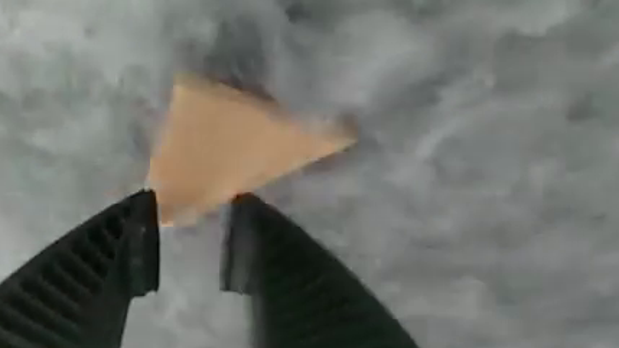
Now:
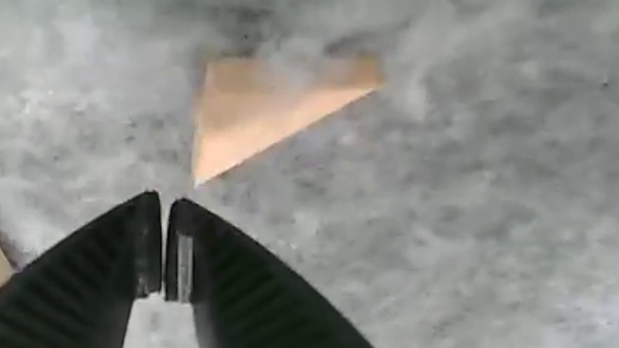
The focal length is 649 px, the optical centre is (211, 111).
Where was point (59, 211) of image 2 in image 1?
out of view
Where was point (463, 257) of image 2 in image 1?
out of view
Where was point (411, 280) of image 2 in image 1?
out of view
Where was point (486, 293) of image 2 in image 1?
out of view
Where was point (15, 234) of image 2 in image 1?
out of view
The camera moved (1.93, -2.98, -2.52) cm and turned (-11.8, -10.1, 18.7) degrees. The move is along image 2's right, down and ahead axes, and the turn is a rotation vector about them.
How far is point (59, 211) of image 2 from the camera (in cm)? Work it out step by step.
Same point in image 1: out of view, so can't triangulate
Depth ≈ 16.6 cm
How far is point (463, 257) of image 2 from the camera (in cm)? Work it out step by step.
Same point in image 1: out of view, so can't triangulate
Depth ≈ 17.7 cm
